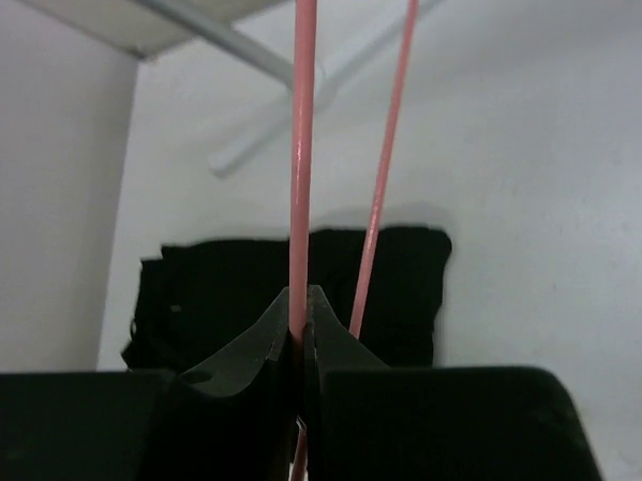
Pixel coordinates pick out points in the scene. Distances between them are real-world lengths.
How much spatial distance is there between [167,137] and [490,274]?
55.1 cm

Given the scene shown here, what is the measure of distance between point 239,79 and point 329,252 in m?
0.340

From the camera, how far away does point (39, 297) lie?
0.749 metres

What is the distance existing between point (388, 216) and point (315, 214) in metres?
0.094

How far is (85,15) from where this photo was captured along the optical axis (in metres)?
0.756

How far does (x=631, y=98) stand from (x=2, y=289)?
885mm

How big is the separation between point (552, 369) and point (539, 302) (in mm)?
52

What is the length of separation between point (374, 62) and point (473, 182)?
0.592ft

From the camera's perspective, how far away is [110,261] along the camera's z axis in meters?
0.762

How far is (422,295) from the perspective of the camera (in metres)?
0.356

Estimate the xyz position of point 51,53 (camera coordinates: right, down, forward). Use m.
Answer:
(-0.482, -0.336, 0.747)

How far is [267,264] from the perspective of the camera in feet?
1.549

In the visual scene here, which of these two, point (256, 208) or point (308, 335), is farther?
point (256, 208)

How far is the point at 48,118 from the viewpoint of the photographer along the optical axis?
0.749 m

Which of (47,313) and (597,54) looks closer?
(597,54)

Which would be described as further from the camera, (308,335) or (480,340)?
(480,340)

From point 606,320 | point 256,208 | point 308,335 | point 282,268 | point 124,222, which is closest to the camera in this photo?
point 308,335

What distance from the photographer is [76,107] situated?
0.785 m

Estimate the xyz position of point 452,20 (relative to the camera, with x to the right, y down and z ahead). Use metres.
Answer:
(0.129, -0.215, 0.412)

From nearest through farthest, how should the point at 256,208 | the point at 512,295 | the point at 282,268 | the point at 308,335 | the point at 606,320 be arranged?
the point at 308,335, the point at 606,320, the point at 512,295, the point at 282,268, the point at 256,208

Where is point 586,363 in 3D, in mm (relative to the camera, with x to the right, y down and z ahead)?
(200, 93, 317)

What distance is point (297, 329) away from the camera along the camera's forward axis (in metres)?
0.102

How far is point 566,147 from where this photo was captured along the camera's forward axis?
13.41 inches
